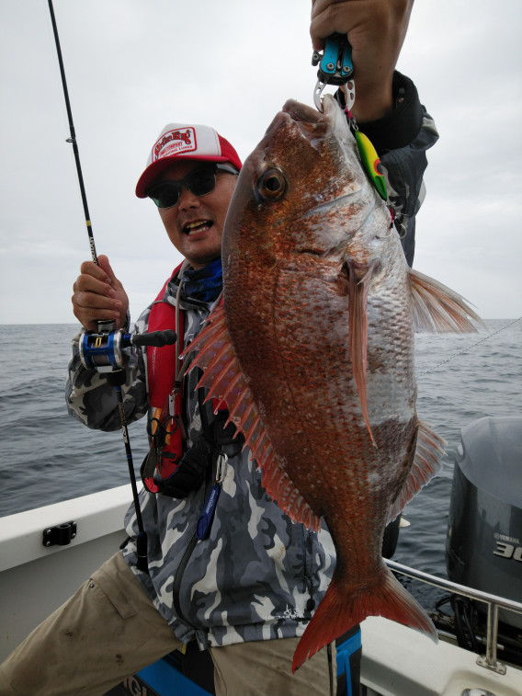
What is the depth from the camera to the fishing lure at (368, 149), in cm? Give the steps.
Edge pixels: (345, 108), (386, 201)
True size across the view ≈ 10.8 cm
Size in the image = √((386 − 345)² + (201 − 108)²) = 102 px
Focal length ≈ 500 px
Depth = focal length × true size / size in the image = 500 × 10.8 / 102 = 52.9 cm
